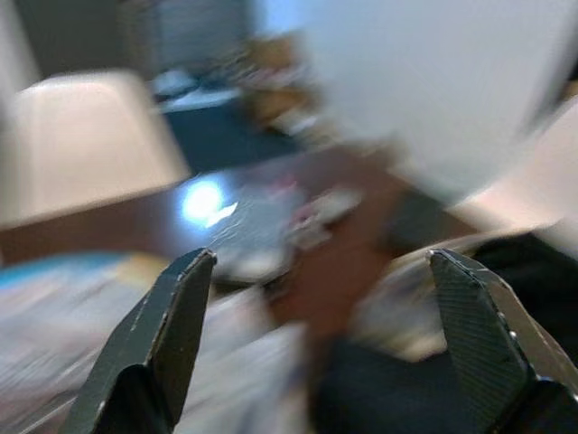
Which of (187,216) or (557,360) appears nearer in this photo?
(557,360)

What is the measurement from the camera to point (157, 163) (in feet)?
3.06

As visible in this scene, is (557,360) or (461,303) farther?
(461,303)

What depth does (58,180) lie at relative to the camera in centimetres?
85.8

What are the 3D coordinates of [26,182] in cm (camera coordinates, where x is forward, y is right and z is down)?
(83.9, -60.6, -7.8)

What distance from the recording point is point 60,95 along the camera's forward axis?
0.87m

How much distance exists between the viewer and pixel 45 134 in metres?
0.85

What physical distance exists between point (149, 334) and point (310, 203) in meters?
0.51

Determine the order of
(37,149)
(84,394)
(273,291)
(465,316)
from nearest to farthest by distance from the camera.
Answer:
(84,394) < (465,316) < (273,291) < (37,149)

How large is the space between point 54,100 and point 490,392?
1.03 meters

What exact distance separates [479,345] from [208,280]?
6.9 cm

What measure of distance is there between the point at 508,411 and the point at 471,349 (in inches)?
0.62

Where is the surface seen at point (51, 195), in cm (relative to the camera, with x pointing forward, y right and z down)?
(85.4, -55.8, -4.8)

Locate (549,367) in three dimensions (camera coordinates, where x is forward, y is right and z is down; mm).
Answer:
(67, 47, 27)

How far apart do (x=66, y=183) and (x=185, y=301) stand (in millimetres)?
932

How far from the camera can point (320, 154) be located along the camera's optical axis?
770 millimetres

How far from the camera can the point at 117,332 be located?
76mm

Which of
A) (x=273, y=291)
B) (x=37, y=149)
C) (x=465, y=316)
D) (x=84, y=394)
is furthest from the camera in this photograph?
(x=37, y=149)

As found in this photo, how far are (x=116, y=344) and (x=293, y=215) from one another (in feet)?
1.53

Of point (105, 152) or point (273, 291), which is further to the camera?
point (105, 152)

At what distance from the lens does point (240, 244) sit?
0.42 meters

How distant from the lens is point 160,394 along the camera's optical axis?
7.1 cm

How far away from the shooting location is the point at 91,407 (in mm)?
62
